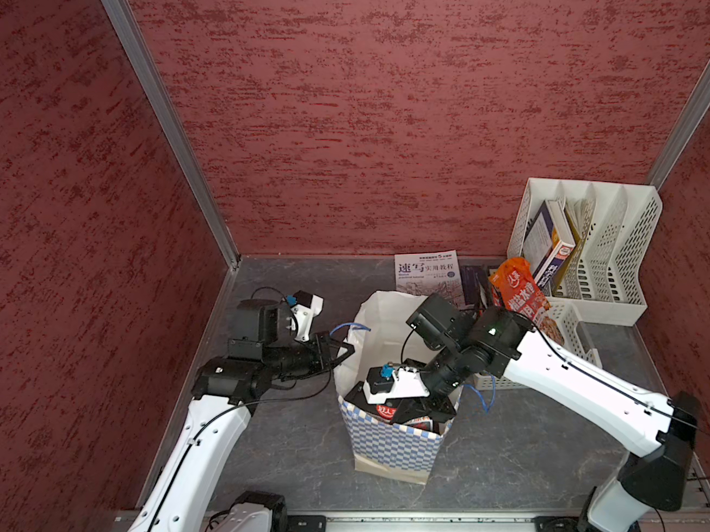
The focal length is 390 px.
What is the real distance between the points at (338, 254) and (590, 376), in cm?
94.3
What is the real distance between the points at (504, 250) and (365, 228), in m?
0.445
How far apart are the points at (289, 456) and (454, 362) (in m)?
0.519
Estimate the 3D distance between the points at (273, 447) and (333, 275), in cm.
52.1
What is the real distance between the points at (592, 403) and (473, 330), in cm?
16.1
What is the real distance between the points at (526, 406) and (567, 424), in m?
0.098
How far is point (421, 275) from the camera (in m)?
1.170
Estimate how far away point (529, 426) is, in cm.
89.9
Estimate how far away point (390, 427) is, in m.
0.623
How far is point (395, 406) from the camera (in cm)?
62.8
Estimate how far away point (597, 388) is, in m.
0.459
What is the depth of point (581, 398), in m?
0.455
